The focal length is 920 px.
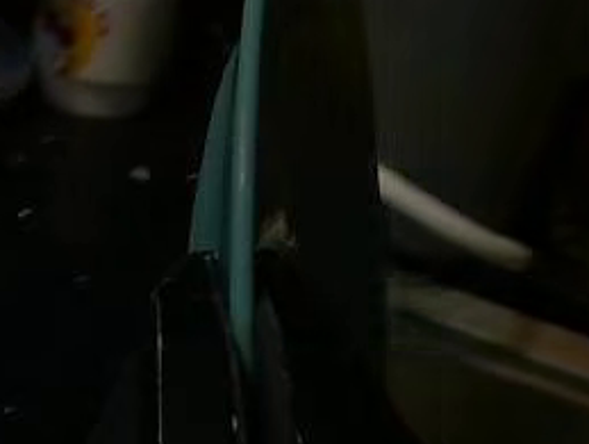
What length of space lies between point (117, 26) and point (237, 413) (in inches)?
18.32

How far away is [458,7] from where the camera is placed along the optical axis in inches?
17.09

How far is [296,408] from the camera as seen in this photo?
8.0cm

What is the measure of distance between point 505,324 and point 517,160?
0.084m

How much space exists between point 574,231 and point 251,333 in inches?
17.96

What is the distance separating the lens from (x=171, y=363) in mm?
85

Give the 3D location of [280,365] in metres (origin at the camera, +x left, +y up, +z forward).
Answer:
(0.001, -0.013, 0.084)

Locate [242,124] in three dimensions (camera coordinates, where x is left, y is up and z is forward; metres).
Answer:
(0.006, 0.011, 0.108)

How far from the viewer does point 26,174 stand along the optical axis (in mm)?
458

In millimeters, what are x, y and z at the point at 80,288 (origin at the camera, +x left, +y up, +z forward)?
(90, -28, 384)

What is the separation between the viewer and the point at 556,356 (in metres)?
0.470

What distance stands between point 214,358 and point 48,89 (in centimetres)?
47.8

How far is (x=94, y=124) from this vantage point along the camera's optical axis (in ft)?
1.735

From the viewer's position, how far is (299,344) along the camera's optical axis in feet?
0.284

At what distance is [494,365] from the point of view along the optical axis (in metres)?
0.472

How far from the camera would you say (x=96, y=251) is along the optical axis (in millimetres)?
412

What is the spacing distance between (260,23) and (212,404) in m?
0.055

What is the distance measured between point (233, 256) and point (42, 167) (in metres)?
0.393
